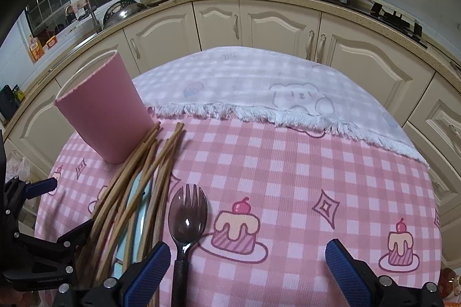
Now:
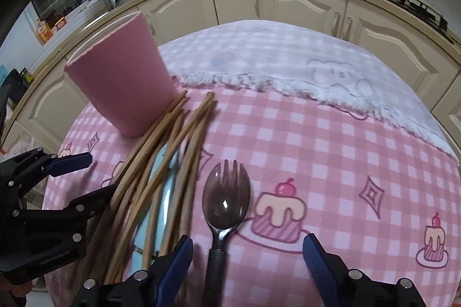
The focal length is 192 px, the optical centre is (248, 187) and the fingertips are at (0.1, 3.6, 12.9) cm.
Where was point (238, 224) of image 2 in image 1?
[198, 239]
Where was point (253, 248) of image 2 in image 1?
[213, 259]
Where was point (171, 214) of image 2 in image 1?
[145, 230]
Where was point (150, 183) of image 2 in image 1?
[128, 205]
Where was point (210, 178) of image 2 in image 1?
[174, 200]
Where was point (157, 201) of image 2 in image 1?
[134, 220]
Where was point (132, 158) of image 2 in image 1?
[114, 183]
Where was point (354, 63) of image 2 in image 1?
[317, 83]
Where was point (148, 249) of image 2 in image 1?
[127, 261]
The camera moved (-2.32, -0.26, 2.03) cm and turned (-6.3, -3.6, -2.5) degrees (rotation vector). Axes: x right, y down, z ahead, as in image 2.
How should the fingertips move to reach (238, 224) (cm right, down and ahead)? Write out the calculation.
In image 1: (198, 239)
Lens distortion: too large to triangulate
Depth ≈ 12.7 cm
Right of the camera = (x - centre x) * depth / focal length = (238 - 248) * 12.7 / 192 = -0.7 cm
Down from the camera = (y - centre y) * depth / focal length = (224 - 187) * 12.7 / 192 = 2.4 cm
Offset = (right, down, depth) - fingertips = (-0.7, 2.4, 12.7) - (0.1, 3.6, 12.9) = (-0.8, -1.2, -0.2) cm
Is that point where the fingertips would close? maybe
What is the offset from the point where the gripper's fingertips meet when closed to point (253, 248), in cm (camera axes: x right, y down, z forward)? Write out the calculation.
In image 1: (213, 259)
Lens distortion: too large to triangulate
Depth ≈ 12.5 cm
Right of the camera = (x - centre x) * depth / focal length = (253 - 248) * 12.5 / 192 = 0.3 cm
Down from the camera = (y - centre y) * depth / focal length = (248 - 187) * 12.5 / 192 = 4.0 cm
Offset = (right, down, depth) - fingertips = (0.3, 4.0, 12.5) - (0.1, 3.6, 12.9) = (0.2, 0.4, -0.4) cm
Is that point where the fingertips would close? yes
